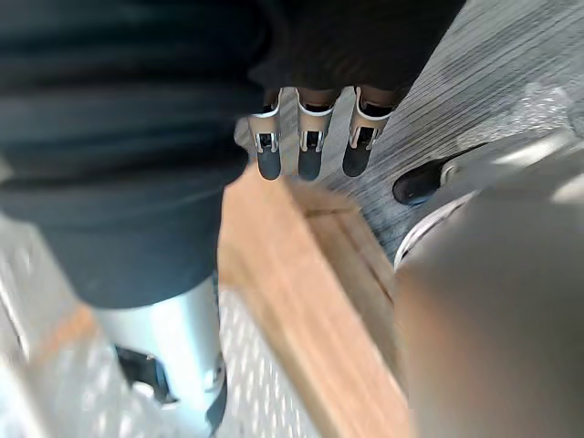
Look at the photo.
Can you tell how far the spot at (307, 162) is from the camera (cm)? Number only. 16.0
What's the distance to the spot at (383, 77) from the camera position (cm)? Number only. 7.2
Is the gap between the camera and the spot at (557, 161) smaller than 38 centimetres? yes
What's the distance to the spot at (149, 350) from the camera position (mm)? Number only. 78
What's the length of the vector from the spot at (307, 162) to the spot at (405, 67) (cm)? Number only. 9.2
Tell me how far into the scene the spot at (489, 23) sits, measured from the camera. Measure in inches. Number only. 20.9
